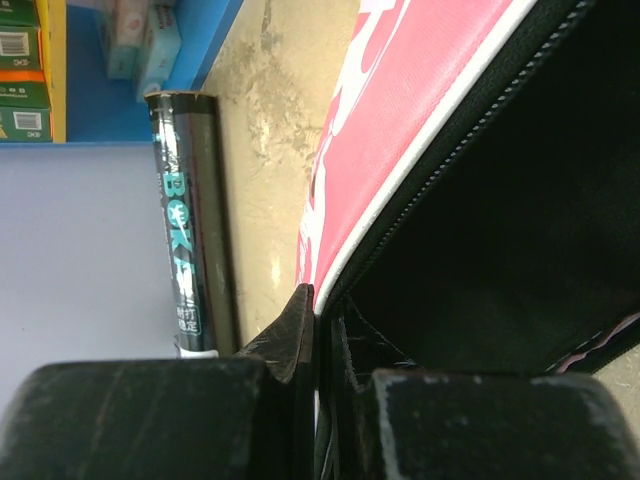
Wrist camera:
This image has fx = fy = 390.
(1) From where the camera is, is the spot at pixel 624,237 the more distant one compared to the spot at pixel 449,304? Reply YES or NO.
Solution: NO
(2) From where the camera is, is the spot at pixel 288,151 the more distant one compared to the spot at pixel 552,330? Reply YES or NO.
Solution: YES
(3) From where the camera is, is the spot at pixel 442,336 the more distant one compared to the spot at pixel 113,19? Reply YES or NO.
Solution: NO
(4) Range to the spot at pixel 18,213 in mm? Reply in plain English.
Solution: Close to 523 mm.
(5) What distance separates the spot at pixel 288,151 from the spot at pixel 113,19 in mm? Reply in plain English.
Solution: Estimated: 299 mm.
